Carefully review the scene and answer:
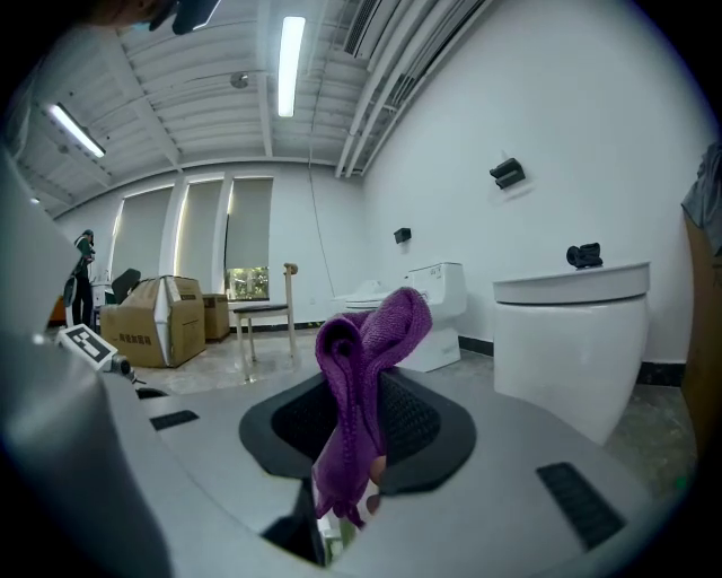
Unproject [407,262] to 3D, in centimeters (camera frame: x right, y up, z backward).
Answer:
(49.2, 24.7, -175.1)

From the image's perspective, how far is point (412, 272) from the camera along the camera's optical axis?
1.221 m

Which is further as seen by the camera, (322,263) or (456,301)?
(322,263)

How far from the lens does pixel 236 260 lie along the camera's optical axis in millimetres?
2314

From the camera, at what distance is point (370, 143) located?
231.0 centimetres

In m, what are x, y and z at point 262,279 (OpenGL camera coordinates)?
(-1.506, 0.100, -2.391)

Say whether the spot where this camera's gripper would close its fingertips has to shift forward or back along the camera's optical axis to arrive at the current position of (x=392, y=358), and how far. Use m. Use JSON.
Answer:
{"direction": "back", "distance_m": 0.025}

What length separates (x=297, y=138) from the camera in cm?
209.5

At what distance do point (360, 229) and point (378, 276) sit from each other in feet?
2.982

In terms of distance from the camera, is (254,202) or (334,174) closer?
(254,202)

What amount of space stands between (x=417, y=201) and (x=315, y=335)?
6.100 feet

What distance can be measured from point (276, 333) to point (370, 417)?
2.397 meters

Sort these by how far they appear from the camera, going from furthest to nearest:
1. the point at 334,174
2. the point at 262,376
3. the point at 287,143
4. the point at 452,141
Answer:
the point at 334,174
the point at 287,143
the point at 452,141
the point at 262,376

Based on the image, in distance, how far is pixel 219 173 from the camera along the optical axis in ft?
7.016

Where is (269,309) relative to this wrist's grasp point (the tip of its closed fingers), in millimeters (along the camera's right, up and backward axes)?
(-526, -86, -809)

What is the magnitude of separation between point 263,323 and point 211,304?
2.724 ft

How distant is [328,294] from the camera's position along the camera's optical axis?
256.7 cm

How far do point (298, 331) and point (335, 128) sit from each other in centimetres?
306.6

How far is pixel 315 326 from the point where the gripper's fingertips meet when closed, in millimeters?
2509

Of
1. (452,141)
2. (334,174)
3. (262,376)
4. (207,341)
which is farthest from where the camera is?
(334,174)

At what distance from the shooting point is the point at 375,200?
2.398m

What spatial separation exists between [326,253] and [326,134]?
1912mm

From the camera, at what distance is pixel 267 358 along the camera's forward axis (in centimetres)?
120.9

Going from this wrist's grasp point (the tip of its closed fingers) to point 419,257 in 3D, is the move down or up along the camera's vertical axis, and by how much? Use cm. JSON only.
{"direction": "up", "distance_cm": 32.3}

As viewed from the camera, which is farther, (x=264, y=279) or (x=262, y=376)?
(x=264, y=279)

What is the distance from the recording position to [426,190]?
4.499ft

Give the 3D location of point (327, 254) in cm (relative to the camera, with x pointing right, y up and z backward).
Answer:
(-52.0, 48.9, -260.5)
